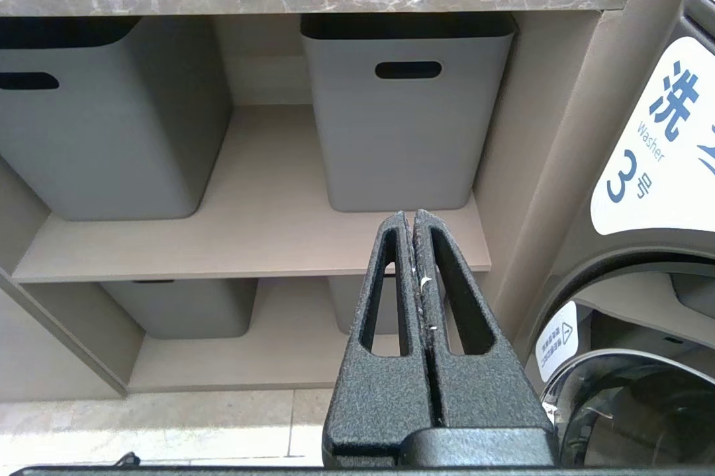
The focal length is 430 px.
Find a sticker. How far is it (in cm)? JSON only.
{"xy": [699, 174], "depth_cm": 23.4}
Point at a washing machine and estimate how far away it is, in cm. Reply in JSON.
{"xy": [672, 281], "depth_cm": 27.4}
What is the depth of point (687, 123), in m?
0.239
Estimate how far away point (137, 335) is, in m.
0.953
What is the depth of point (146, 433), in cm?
89.4
